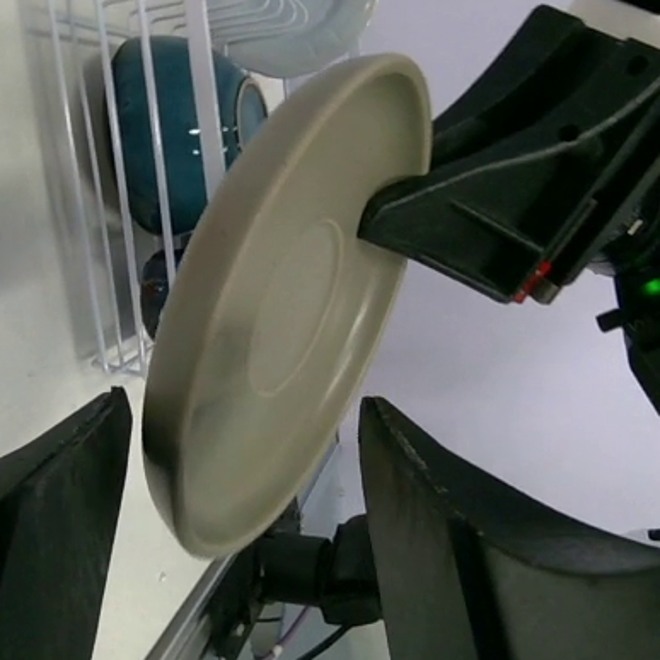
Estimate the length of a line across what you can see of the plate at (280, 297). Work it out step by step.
Actual size ≈ 12.3 cm
Edges: (188, 550), (370, 57)
Size in pixels = √((370 - 188)² + (550 - 57)²) = 526 px
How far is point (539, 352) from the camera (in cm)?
76.7
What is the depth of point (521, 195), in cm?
24.2
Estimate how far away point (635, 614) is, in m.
0.043
